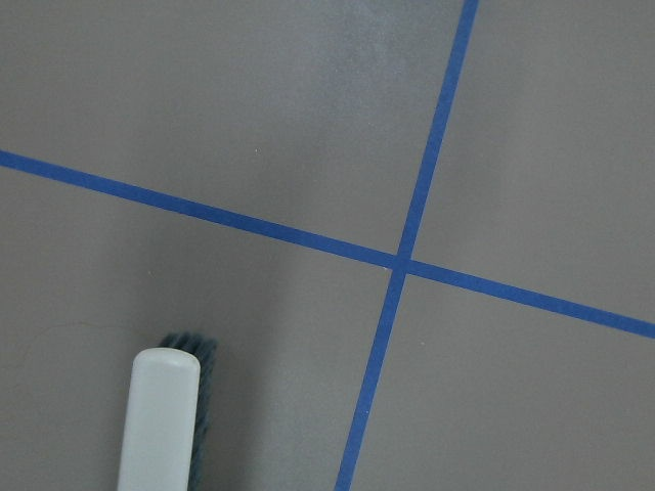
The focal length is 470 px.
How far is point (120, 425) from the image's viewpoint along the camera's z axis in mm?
314

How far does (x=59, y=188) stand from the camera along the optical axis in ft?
1.033

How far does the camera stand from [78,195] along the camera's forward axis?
315mm

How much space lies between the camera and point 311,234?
320mm

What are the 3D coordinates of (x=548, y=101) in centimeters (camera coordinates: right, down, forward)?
(15.1, -9.8, 32.6)

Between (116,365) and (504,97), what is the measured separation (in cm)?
31.9

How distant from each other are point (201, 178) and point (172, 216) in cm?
3.2

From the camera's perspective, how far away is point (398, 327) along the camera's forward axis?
0.321 metres

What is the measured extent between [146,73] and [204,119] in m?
0.049

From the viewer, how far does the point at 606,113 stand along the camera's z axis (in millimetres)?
328

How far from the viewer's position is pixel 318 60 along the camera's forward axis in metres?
0.321

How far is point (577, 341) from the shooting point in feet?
1.067

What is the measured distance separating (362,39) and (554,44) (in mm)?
133

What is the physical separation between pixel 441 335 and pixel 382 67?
0.187 meters

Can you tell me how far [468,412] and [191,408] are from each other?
18.2 cm

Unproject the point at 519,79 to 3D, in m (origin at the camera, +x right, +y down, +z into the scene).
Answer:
(0.131, -0.114, 0.326)

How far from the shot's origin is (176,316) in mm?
317

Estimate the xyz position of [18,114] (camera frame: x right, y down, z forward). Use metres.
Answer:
(-0.206, -0.086, 0.313)
